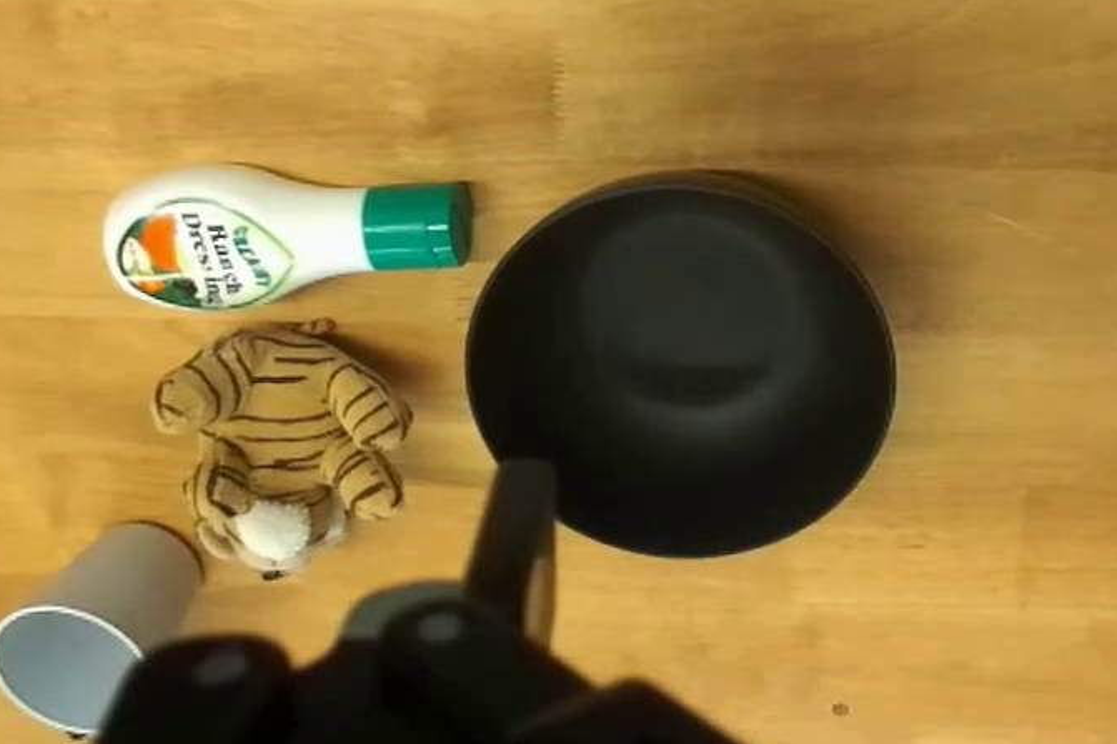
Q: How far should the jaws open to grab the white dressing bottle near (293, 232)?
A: Close to 4.7 centimetres.
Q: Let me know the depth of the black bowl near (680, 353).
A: That's 54.1 centimetres.
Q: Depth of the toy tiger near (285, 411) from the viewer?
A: I'd say 52.2 centimetres.
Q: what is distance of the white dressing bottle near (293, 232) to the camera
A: The white dressing bottle near (293, 232) sits about 49.6 centimetres away.
